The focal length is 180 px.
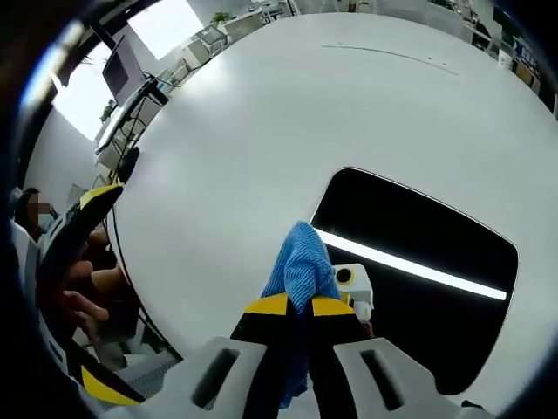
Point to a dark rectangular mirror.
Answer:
[427, 253]

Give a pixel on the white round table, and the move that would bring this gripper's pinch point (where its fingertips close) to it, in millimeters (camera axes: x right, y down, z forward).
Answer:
(288, 113), offset (-12, -180, 82)

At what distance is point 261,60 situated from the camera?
314 millimetres

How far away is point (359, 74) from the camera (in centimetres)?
20.9

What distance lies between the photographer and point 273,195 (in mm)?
172

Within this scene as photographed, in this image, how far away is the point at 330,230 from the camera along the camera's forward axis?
143mm

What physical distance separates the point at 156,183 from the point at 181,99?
0.306 meters

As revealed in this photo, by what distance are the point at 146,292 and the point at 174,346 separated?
88 mm

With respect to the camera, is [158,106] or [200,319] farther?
[158,106]

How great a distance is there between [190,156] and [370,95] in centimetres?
26.7

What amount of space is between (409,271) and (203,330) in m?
0.195

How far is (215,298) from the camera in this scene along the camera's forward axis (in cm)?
15.2

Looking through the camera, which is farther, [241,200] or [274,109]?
[274,109]

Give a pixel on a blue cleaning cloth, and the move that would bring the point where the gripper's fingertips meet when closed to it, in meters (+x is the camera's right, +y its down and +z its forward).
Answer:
(301, 262), offset (-0.004, -0.025, -0.020)

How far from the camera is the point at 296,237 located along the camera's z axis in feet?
0.397

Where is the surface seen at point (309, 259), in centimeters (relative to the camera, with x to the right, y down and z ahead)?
(1.3, 2.8, 10.7)

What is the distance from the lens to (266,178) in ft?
0.595

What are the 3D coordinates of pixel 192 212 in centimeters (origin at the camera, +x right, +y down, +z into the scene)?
(-11.4, 0.0, 19.7)

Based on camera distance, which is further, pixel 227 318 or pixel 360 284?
pixel 227 318

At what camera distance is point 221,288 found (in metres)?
0.154
